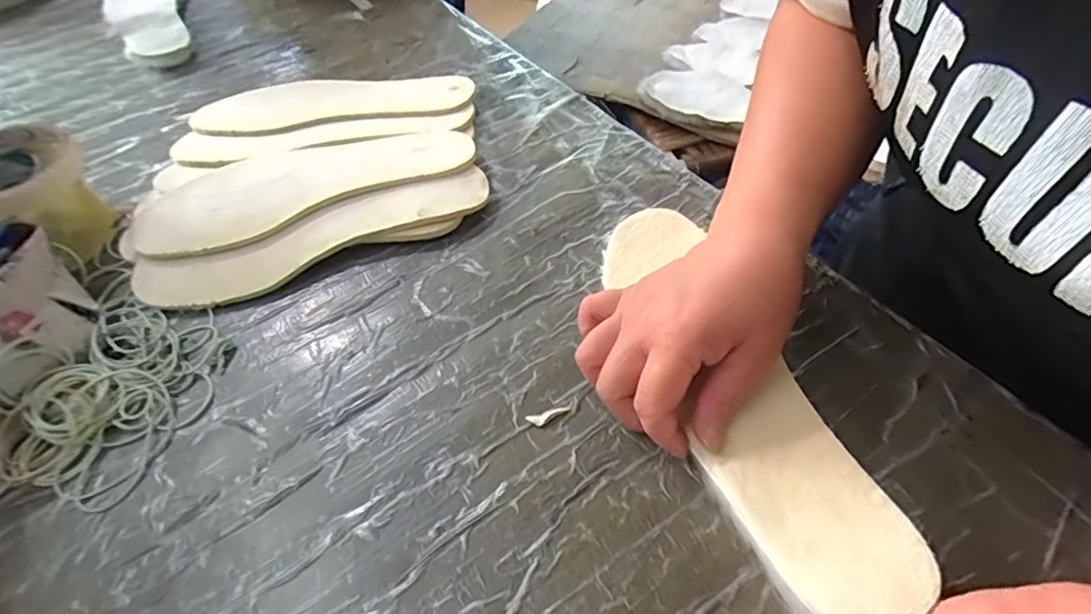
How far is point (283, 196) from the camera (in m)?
0.434
